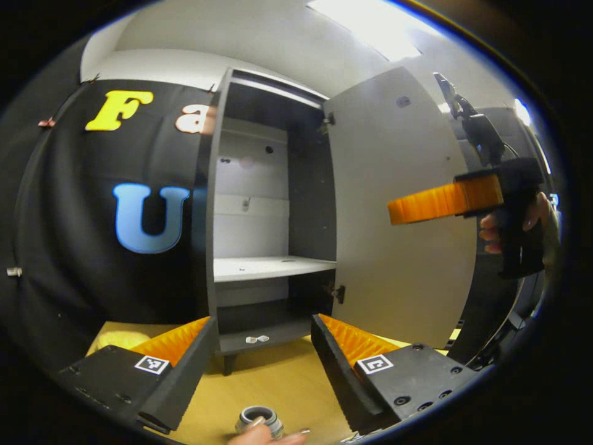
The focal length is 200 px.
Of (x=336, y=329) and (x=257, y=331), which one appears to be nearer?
(x=336, y=329)

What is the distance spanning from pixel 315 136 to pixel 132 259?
865 millimetres

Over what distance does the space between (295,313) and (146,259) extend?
0.60 m

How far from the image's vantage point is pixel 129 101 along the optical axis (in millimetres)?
513

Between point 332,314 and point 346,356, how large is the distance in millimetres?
524

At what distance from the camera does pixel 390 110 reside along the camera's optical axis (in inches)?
15.85

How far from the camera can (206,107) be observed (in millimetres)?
803

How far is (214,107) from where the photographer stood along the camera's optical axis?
392mm

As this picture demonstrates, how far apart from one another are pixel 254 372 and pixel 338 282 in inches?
14.98

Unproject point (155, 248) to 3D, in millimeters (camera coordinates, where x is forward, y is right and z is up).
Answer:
(608, -532, -115)

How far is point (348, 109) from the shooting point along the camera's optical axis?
1.700ft

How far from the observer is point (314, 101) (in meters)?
0.60

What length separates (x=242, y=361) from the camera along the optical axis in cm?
42.6

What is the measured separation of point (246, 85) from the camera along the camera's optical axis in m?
0.45

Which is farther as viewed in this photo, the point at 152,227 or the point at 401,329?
the point at 152,227

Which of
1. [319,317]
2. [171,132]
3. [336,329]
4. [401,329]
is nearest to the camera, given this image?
[336,329]

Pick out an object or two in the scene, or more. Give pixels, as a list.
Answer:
- bottle (274, 426)

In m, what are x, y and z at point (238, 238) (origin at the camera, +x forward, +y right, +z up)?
(0.675, -0.203, -0.066)
